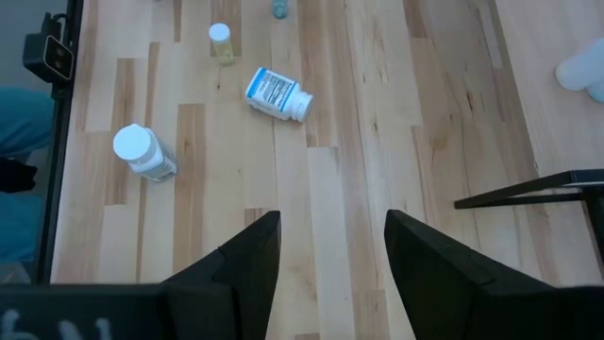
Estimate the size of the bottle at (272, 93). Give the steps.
Real span: about 8.5 cm
Edge pixels: (250, 83), (308, 110)
Span in pixels = sqrt((308 - 250)^2 + (110 - 83)^2) = 64 px
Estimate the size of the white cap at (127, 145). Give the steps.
Real span: about 4.0 cm
Edge pixels: (114, 151), (150, 136)
Span in pixels = sqrt((150 - 114)^2 + (151 - 136)^2) = 39 px
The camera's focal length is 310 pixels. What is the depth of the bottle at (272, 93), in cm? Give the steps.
Distance from the camera = focal length * real span / span in pixels = 310 * 8.5 / 64 = 41.2 cm
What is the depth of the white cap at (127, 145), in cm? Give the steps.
Distance from the camera = focal length * real span / span in pixels = 310 * 4.0 / 39 = 31.8 cm
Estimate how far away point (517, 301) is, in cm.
4.8
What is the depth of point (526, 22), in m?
0.328
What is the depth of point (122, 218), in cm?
38.5
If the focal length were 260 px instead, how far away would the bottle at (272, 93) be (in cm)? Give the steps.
Distance from the camera = focal length * real span / span in pixels = 260 * 8.5 / 64 = 34.5 cm
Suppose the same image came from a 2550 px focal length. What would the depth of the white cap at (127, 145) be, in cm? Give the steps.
Distance from the camera = focal length * real span / span in pixels = 2550 * 4.0 / 39 = 261.5 cm
